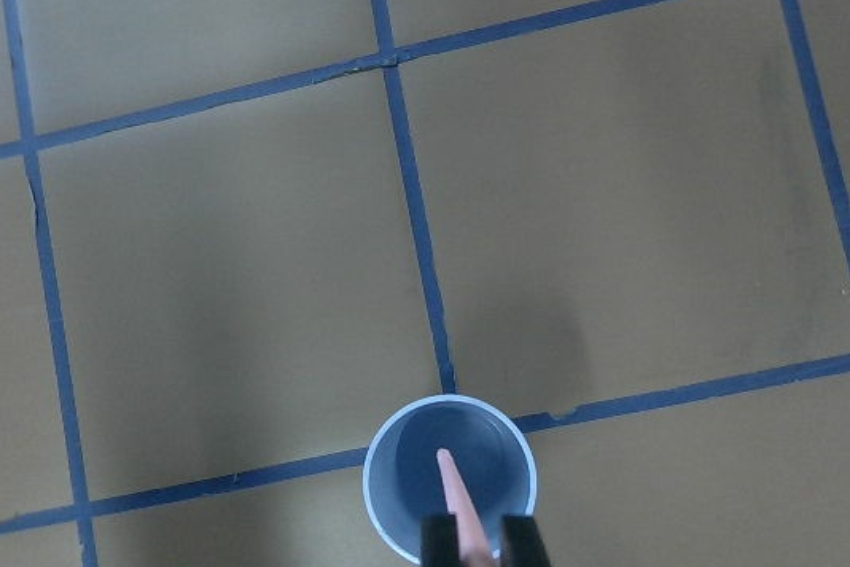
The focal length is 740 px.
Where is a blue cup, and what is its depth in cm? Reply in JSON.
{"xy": [489, 446], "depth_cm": 40.5}
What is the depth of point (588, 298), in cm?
43.8
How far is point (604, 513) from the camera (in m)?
0.43
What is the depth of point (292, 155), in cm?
46.5
